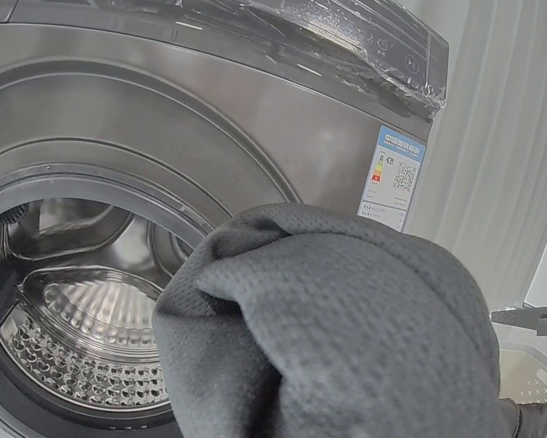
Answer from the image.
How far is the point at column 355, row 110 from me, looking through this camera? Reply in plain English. Looking through the camera, the point at column 355, row 110 is about 22.0 centimetres away.
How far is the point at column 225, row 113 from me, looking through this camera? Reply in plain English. Looking through the camera, the point at column 225, row 113 is about 19.6 centimetres away.
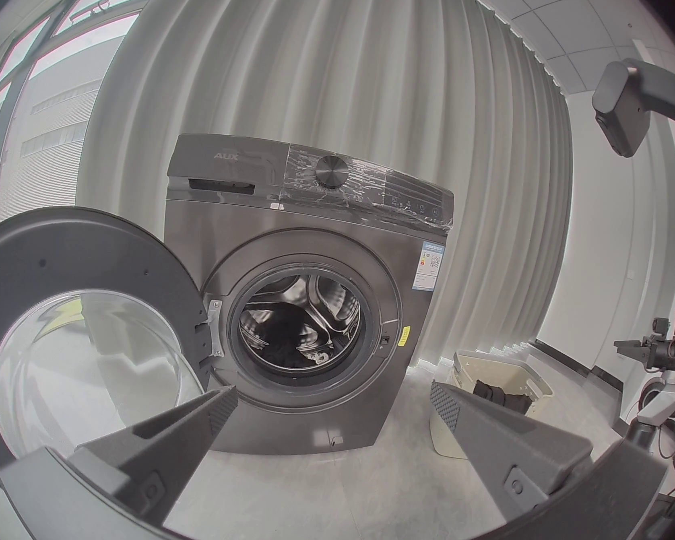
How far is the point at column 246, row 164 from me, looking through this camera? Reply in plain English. Looking through the camera, the point at column 246, row 164 is about 31.6 centimetres away.
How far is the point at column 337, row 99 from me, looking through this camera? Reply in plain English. Looking through the camera, the point at column 337, row 99 is about 73.2 centimetres away.
